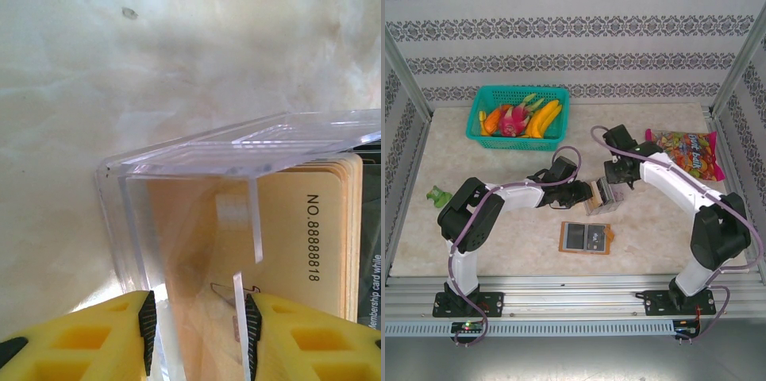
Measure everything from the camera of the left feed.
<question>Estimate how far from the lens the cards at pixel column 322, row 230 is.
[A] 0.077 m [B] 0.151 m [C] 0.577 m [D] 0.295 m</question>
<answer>[A]</answer>
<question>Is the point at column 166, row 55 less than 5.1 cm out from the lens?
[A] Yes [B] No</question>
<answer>[B]</answer>
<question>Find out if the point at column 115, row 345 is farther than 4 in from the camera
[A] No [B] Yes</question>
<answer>[A]</answer>
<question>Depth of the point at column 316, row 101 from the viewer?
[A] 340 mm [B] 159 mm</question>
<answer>[B]</answer>
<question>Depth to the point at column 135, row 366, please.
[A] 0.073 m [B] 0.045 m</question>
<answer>[A]</answer>
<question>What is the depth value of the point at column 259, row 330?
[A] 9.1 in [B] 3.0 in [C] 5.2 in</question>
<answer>[B]</answer>
